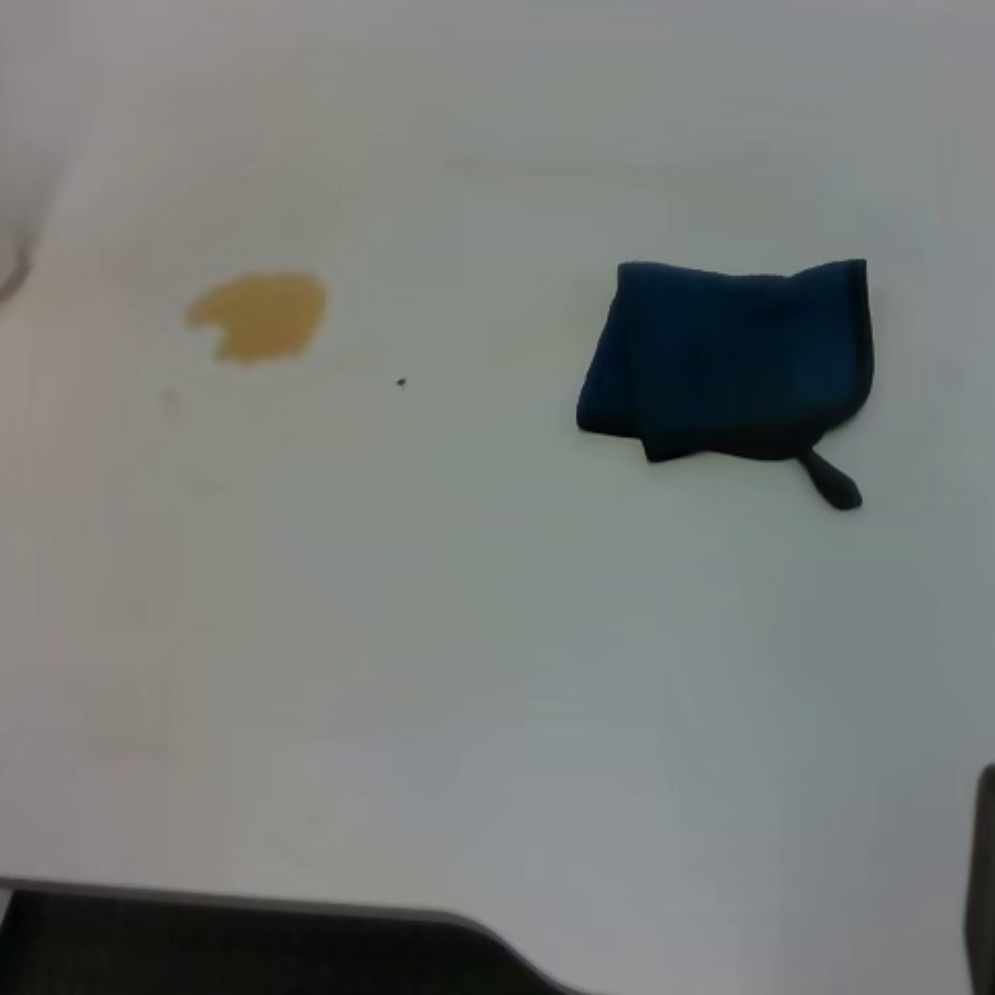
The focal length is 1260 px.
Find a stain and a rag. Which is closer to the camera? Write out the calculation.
Stain: at (260, 311), depth ≈ 64.0 cm
Rag: at (730, 359), depth ≈ 57.9 cm
Compare the depths: 57.9 < 64.0
Answer: rag
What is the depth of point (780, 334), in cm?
58.5
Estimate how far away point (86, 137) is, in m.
0.720
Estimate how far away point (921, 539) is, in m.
0.541
